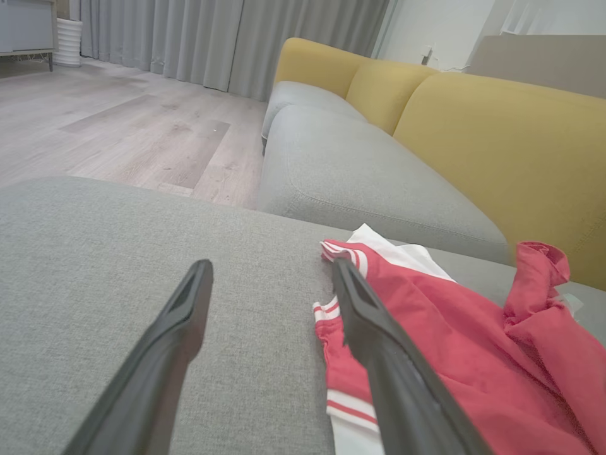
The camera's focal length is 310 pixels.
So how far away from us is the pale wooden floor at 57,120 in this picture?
About 145 cm
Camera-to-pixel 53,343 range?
About 18 cm
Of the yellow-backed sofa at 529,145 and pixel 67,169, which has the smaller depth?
The yellow-backed sofa at 529,145
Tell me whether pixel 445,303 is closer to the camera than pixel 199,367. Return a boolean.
False
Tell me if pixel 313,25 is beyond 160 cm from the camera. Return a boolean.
True
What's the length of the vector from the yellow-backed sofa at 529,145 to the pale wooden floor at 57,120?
About 196 cm
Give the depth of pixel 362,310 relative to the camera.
About 8 cm
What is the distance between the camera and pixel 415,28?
About 247 cm
